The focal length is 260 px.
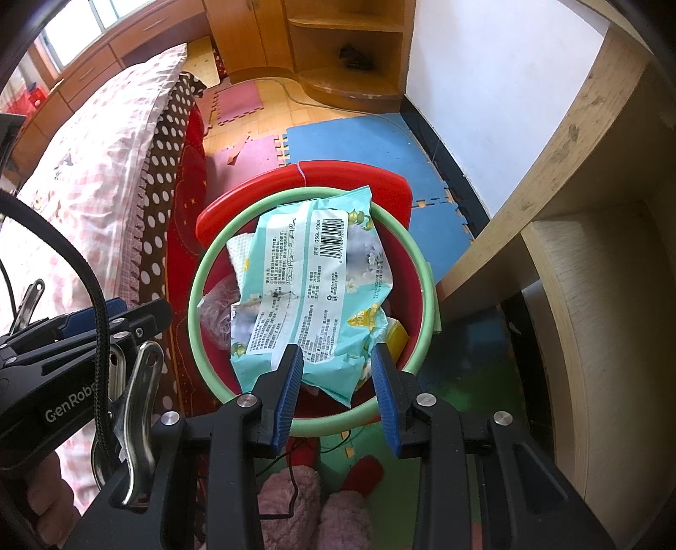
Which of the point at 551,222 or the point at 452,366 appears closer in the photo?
the point at 551,222

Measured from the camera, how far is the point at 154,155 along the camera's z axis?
0.466m

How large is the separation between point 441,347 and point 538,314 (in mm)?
300

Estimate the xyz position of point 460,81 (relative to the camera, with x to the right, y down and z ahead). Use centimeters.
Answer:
(35.6, -59.0, 52.5)

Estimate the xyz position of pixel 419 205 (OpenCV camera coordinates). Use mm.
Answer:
(282, -272, 855)

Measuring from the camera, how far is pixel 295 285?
0.738 ft

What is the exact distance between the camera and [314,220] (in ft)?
0.746

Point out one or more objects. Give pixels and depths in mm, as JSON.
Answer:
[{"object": "green-rimmed red bin", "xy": [203, 271], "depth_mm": 234}, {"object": "teal wrapper", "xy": [313, 292], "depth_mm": 225}]

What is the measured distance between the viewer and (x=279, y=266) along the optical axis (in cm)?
22.4

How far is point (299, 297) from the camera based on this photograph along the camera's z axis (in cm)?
22.4

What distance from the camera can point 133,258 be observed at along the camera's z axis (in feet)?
1.243

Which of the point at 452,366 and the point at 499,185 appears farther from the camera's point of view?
the point at 452,366

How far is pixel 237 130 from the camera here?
43.36 inches

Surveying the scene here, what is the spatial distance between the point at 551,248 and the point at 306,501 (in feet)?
2.285

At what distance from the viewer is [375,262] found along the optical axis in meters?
0.238

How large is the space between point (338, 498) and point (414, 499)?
226mm

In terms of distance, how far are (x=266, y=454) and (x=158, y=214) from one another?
629 millimetres
